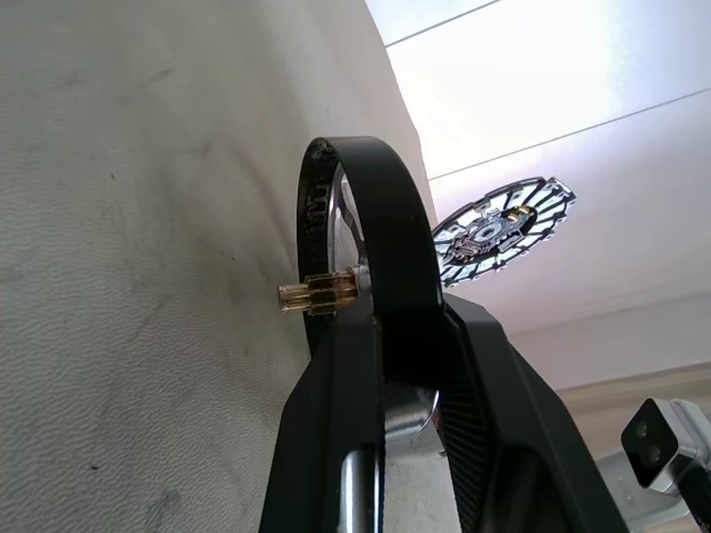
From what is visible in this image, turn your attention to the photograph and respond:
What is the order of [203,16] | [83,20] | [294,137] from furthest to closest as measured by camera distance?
[294,137] > [203,16] > [83,20]

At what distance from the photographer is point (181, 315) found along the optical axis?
0.104 metres

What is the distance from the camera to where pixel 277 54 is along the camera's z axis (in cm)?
20.8

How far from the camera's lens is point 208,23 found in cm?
15.4

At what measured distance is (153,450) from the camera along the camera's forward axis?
0.088 metres

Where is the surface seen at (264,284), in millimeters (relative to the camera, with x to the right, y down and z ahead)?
(-30, 5, 144)

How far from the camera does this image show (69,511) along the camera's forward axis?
0.070m

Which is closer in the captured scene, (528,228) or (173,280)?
(173,280)

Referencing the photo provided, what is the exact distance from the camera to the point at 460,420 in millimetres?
73

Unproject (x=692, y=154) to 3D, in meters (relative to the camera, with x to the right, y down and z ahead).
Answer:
(0.708, -0.245, 0.914)

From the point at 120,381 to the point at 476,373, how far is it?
67 mm

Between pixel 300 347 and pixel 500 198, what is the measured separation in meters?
0.110

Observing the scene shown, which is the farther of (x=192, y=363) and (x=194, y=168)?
(x=194, y=168)

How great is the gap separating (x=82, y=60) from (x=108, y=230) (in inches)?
1.57

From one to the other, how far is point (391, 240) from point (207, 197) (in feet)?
0.219

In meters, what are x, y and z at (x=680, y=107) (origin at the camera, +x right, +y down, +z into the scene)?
(0.615, -0.312, 0.825)

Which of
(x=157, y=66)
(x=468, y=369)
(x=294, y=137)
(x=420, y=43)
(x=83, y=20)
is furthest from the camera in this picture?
(x=420, y=43)

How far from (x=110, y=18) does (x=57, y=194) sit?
0.055m

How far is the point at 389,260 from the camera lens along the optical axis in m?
0.084

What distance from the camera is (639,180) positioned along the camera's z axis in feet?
3.138

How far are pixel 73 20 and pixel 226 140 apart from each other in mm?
54

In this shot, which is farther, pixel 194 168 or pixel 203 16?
pixel 203 16

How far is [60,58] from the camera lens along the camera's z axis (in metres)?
0.092
